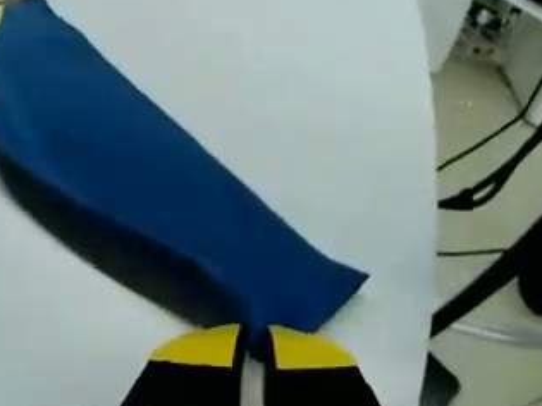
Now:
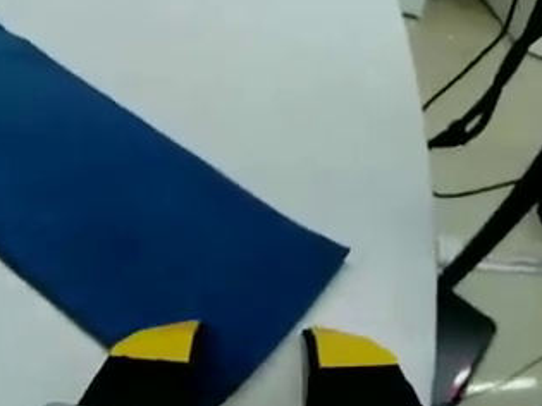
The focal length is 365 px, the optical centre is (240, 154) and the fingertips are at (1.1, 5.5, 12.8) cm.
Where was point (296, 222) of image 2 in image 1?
[318, 250]
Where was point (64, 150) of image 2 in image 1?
[110, 146]
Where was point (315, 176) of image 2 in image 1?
[337, 214]
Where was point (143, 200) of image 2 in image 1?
[182, 206]
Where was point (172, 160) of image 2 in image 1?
[208, 172]
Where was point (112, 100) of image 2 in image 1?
[155, 105]
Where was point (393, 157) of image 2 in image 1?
[406, 210]
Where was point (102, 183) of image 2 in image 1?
[145, 184]
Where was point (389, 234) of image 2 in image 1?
[394, 277]
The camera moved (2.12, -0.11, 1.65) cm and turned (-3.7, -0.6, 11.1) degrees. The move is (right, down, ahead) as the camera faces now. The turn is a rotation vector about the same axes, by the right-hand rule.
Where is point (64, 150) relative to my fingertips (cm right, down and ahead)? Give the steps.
Match in image 1: (110, 146)
Lens distortion: too large to triangulate
Depth by eye ≈ 17.1 cm
Right of the camera ≈ -9.0 cm
Down from the camera ≈ -0.2 cm
From the fingertips = (right, down, depth) − fingertips = (-9.0, -0.2, 17.1) − (1.1, 5.5, 12.8) = (-10.1, -5.7, 4.3) cm
If I closed now, would that point be between the fingertips? no
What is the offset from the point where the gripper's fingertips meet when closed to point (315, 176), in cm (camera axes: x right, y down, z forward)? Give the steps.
Match in image 1: (337, 214)
Lens distortion: too large to triangulate
Depth by eye ≈ 16.5 cm
Right of the camera = (x − centre x) × depth / focal length = (315 − 240) × 16.5 / 365 = 3.4 cm
Down from the camera = (y − centre y) × depth / focal length = (176 − 154) × 16.5 / 365 = 1.0 cm
From the fingertips = (right, down, depth) − fingertips = (3.4, 1.0, 16.5) − (1.1, 5.5, 12.8) = (2.3, -4.5, 3.7) cm
If I closed now, would that point be between the fingertips? no
